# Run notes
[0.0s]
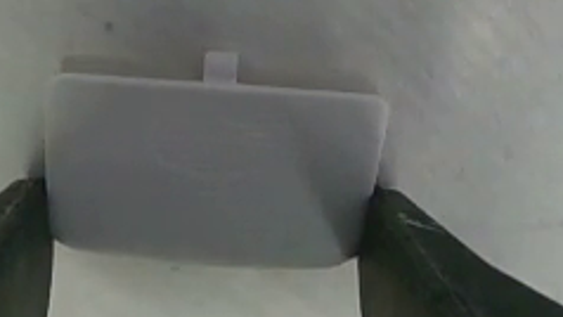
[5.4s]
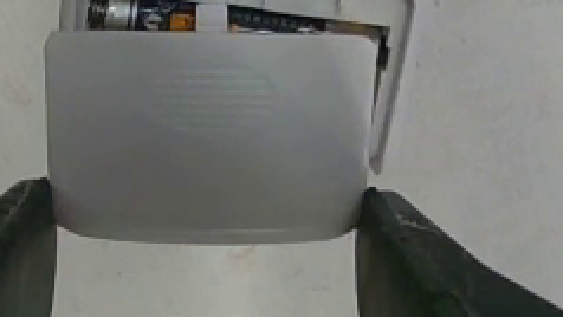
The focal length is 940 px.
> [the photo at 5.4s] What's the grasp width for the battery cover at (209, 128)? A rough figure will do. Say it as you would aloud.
Thirty-three millimetres.
